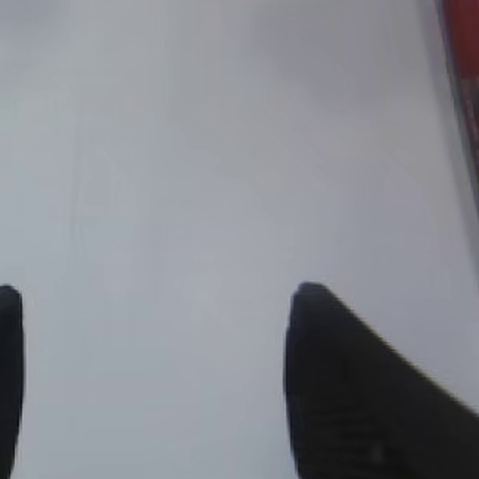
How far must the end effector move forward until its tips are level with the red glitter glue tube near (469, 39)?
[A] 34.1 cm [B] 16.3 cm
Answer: [B] 16.3 cm
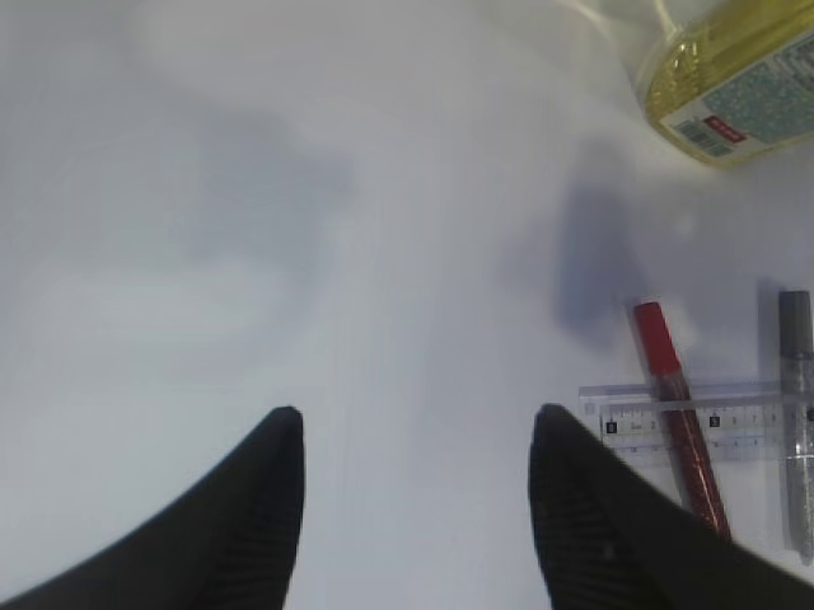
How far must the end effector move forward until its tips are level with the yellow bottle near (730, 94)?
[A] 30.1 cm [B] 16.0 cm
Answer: [B] 16.0 cm
